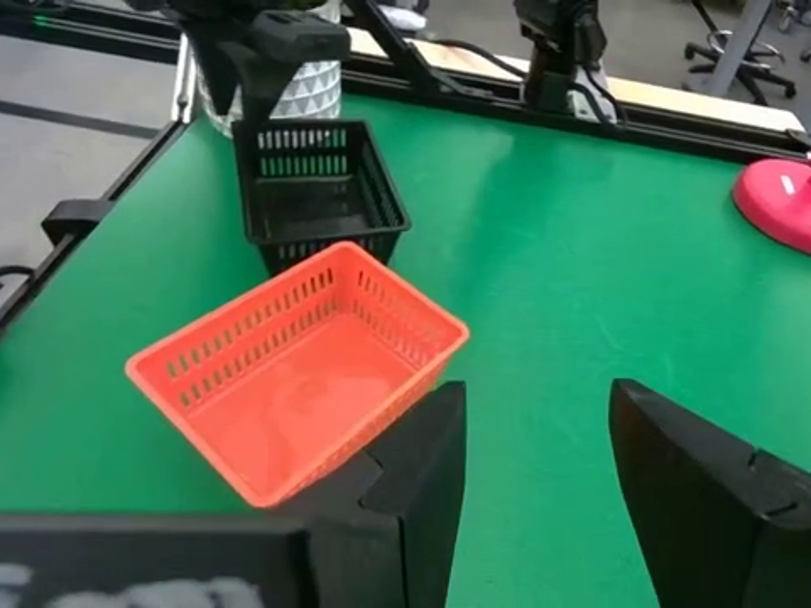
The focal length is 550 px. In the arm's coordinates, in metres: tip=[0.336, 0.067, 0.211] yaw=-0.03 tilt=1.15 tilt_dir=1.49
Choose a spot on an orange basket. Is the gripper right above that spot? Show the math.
Orange basket: at (291, 374)
Going straight down, the gripper lands: below the image
Offset right in the image ≈ -0.112 m
Offset up in the image ≈ 0.151 m
Image right, in the arm's axes = (cos(yaw), sin(yaw)) = (cos(-0.03), sin(-0.03)) = (1.000, -0.030)
Image up, in the arm's axes = (-sin(yaw), cos(yaw)) = (0.030, 1.000)
Move = offset right × image right + offset up × image up = -0.112 × (1.000, -0.030) + 0.151 × (0.030, 1.000) = (-0.107, 0.154) m
New position = tip + move = (0.336, 0.067) + (-0.107, 0.154) = (0.229, 0.221) m
Distance to move = √((-0.107)² + 0.154²) = 0.188 m
Lined up (within 0.02 m)? 0.188 ≥ 0.02, so no
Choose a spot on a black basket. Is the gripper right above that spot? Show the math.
Black basket: at (321, 201)
Going straight down, the gripper lands: below the image
Offset right in the image ≈ -0.130 m
Offset up in the image ≈ 0.331 m
Image right, in the arm's axes = (cos(yaw), sin(yaw)) = (cos(-0.03), sin(-0.03)) = (1.000, -0.030)
Image up, in the arm's axes = (-sin(yaw), cos(yaw)) = (0.030, 1.000)
Move = offset right × image right + offset up × image up = -0.130 × (1.000, -0.030) + 0.331 × (0.030, 1.000) = (-0.120, 0.335) m
New position = tip + move = (0.336, 0.067) + (-0.120, 0.335) = (0.216, 0.402) m
Distance to move = √((-0.120)² + 0.335²) = 0.356 m
Lined up (within 0.02 m)? 0.356 ≥ 0.02, so no
